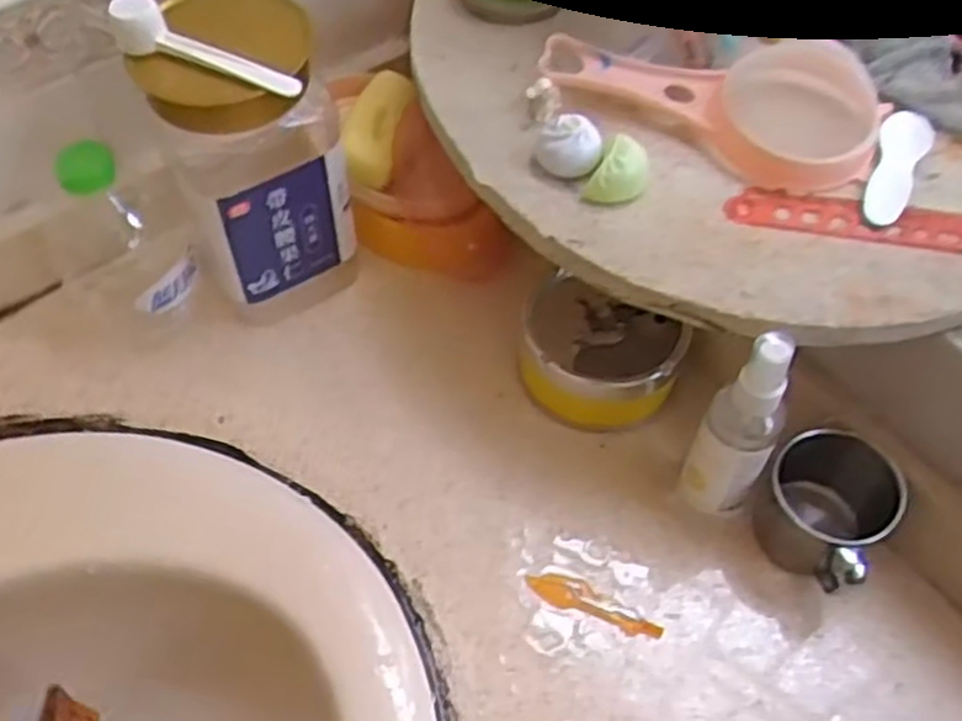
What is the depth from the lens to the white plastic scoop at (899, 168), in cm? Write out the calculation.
Edge pixels: (916, 113), (871, 226)
True size across the view ≈ 6.2 cm
Size in pixels = sqrt((916 - 871)^2 + (226 - 113)^2) = 122 px
Focal length ≈ 900 px
Depth = focal length * true size / size in pixels = 900 * 6.2 / 122 = 45.7 cm
